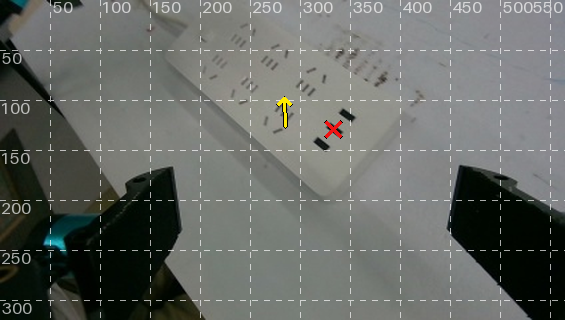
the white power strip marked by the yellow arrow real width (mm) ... 84
